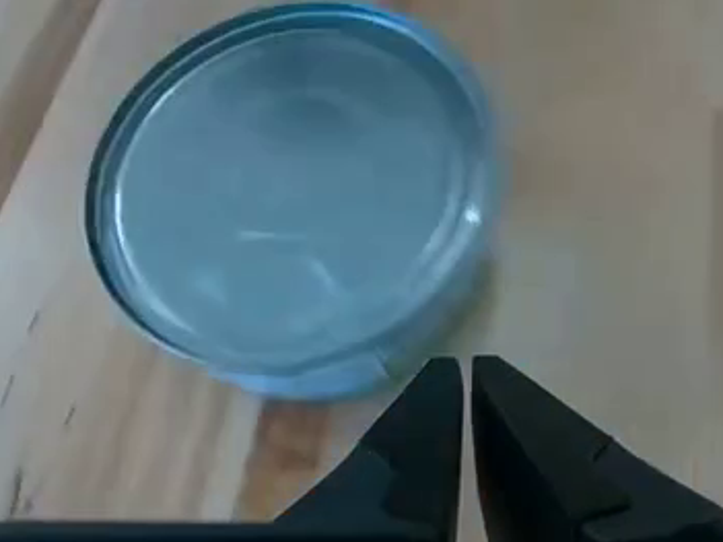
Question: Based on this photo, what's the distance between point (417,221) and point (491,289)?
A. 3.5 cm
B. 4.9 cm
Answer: A. 3.5 cm

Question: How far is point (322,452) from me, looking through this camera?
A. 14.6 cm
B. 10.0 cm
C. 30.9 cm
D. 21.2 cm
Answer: A. 14.6 cm

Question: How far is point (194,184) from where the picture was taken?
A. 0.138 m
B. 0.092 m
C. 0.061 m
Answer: A. 0.138 m

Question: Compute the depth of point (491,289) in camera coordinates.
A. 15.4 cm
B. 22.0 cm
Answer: A. 15.4 cm

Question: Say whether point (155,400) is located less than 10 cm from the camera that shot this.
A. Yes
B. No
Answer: B. No

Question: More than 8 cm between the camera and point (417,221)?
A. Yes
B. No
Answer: A. Yes

